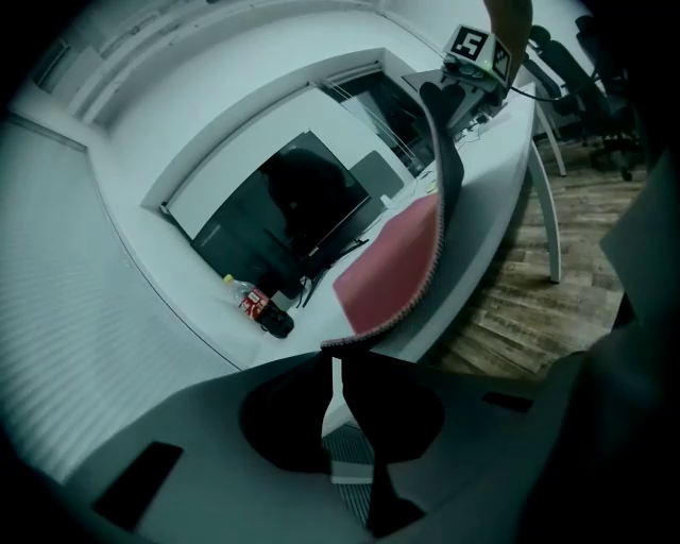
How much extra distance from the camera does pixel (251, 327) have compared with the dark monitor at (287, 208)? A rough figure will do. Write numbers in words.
Seventeen centimetres

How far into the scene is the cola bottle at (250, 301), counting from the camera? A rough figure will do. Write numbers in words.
Forty-two centimetres

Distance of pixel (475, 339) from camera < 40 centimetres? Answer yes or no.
No

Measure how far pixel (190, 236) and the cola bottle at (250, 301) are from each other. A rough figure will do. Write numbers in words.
Seventy-three centimetres

